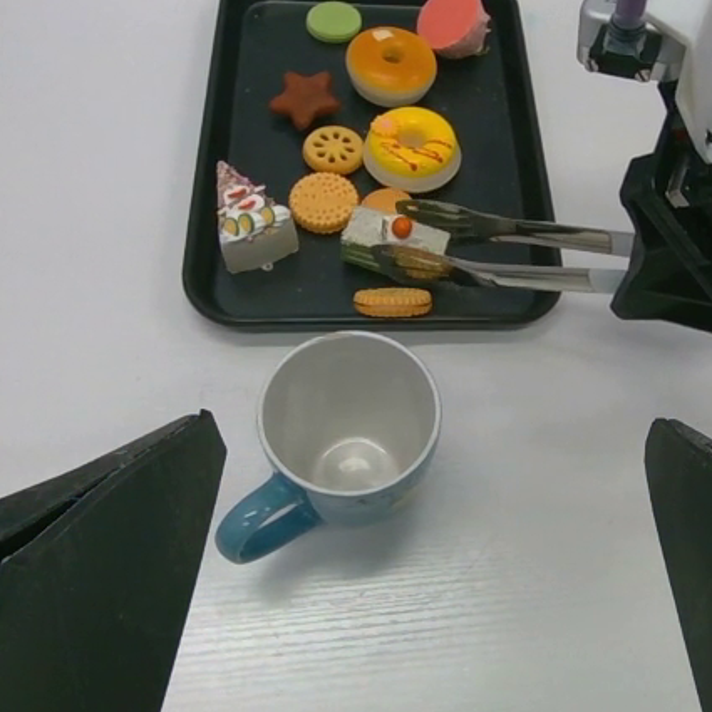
Horizontally, the blue cup is offset from the gripper to the left.
Measured at the fingertips, my distance to the tray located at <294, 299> is 0.338 m.
With respect to the fingers, the cake slice located at <258, 242> is located on the left.
